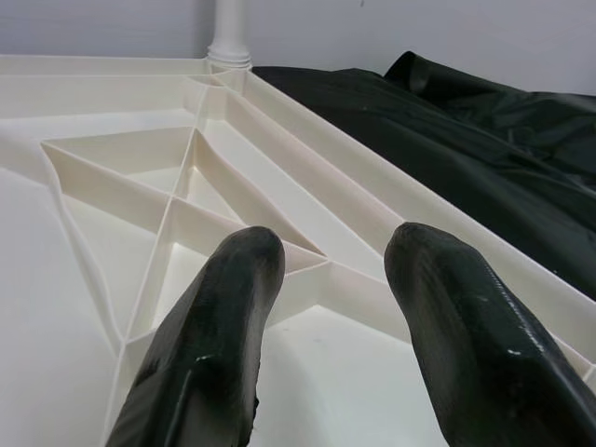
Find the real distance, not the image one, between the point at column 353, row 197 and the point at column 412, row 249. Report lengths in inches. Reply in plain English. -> Around 7.0 inches, point to point.
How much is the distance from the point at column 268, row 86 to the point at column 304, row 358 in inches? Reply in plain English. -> 10.6 inches
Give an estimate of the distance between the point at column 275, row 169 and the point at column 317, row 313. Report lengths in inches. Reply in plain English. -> 5.6 inches or so.
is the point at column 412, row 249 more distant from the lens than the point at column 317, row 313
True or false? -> false
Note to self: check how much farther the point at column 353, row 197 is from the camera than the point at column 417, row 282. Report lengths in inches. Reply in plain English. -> 7.1 inches.
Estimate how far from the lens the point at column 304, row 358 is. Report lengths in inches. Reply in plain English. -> Depth: 6.8 inches.
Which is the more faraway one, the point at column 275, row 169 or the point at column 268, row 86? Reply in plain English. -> Farther: the point at column 268, row 86
